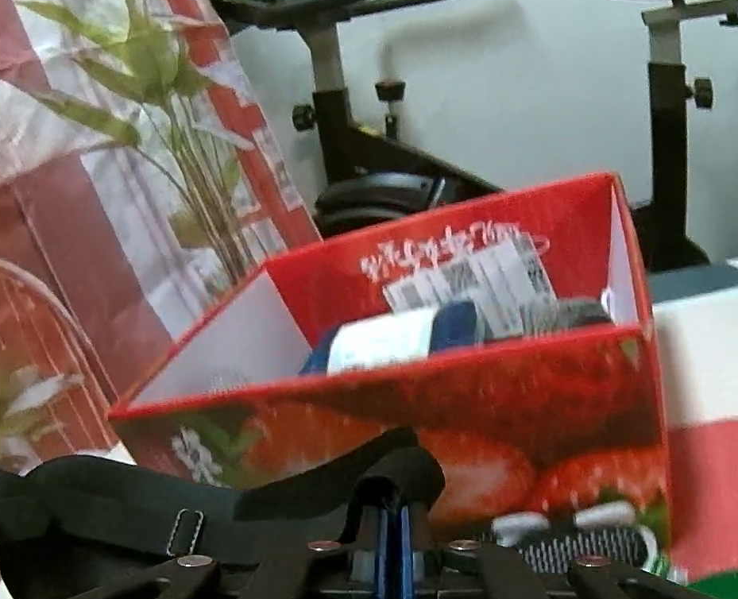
the spot at pixel (x=324, y=181) camera distance: 44.4 in
front-most of the spot at pixel (x=585, y=403), the spot at pixel (x=604, y=193): the spot at pixel (x=585, y=403)
3D dist the spot at pixel (x=654, y=377) to the spot at pixel (x=585, y=403): 1.1 in
the spot at pixel (x=604, y=193) → the spot at pixel (x=550, y=245) length: 2.2 in
